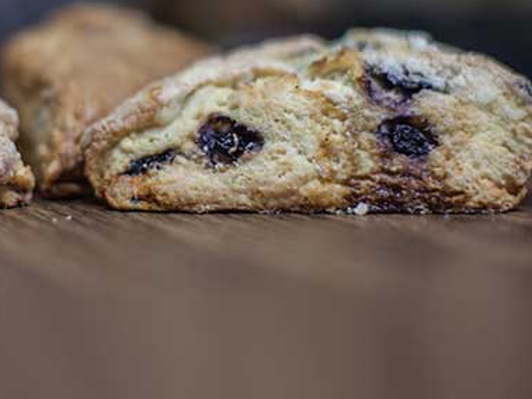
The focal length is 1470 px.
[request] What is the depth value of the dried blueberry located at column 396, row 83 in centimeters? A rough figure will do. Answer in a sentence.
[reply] The depth of the dried blueberry located at column 396, row 83 is 29 centimeters.
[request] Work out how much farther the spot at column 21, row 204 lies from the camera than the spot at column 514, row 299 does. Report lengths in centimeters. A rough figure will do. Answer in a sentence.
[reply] Along the optical axis, the spot at column 21, row 204 is offset behind the spot at column 514, row 299 by 8 centimeters.
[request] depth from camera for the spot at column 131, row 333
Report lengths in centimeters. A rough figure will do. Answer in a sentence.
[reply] Along the camera's viewing axis, the spot at column 131, row 333 is 21 centimeters out.
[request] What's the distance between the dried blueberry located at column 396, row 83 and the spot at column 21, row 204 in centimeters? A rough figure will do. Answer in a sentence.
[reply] Measured in 3D, the distance from the dried blueberry located at column 396, row 83 to the spot at column 21, row 204 is 8 centimeters.
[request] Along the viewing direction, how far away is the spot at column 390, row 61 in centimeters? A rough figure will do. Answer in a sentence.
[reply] From the viewpoint of this photo, the spot at column 390, row 61 is 29 centimeters away.
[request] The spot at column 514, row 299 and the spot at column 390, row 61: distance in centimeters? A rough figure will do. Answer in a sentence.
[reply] In the real scene, the spot at column 514, row 299 and the spot at column 390, row 61 are separated by 8 centimeters, point to point.
